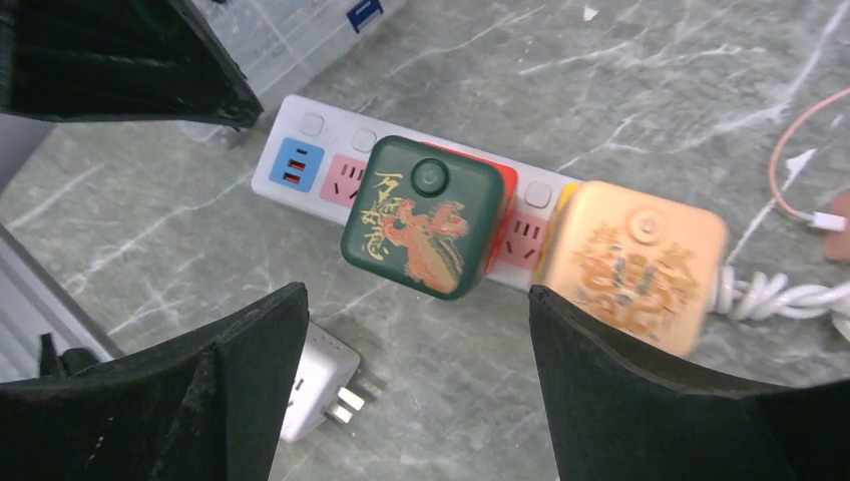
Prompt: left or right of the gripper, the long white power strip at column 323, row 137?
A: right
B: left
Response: B

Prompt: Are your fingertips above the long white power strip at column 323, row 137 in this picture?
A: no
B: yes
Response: A

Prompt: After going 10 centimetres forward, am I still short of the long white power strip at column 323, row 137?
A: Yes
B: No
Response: A

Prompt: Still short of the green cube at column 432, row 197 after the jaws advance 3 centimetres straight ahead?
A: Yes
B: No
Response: A

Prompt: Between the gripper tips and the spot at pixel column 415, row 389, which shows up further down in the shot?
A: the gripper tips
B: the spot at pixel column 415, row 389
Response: B

